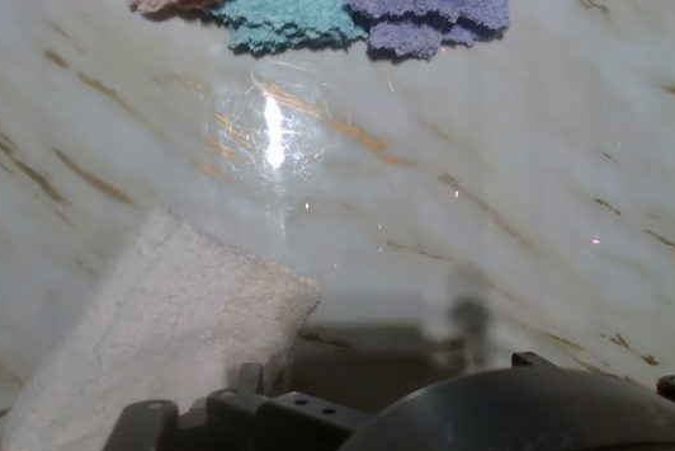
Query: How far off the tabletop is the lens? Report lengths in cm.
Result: approximately 42.7 cm
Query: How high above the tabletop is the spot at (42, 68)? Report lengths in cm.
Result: approximately 0.0 cm
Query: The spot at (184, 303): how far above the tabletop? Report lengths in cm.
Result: approximately 7.2 cm
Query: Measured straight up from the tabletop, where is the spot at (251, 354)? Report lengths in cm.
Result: approximately 4.7 cm
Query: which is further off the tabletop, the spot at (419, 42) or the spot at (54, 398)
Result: the spot at (54, 398)
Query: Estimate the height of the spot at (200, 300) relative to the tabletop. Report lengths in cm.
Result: approximately 7.1 cm
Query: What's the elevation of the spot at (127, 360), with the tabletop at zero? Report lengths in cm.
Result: approximately 7.4 cm
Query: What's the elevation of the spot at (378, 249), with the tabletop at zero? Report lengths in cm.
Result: approximately 0.0 cm
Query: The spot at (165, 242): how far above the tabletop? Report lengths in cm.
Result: approximately 8.1 cm
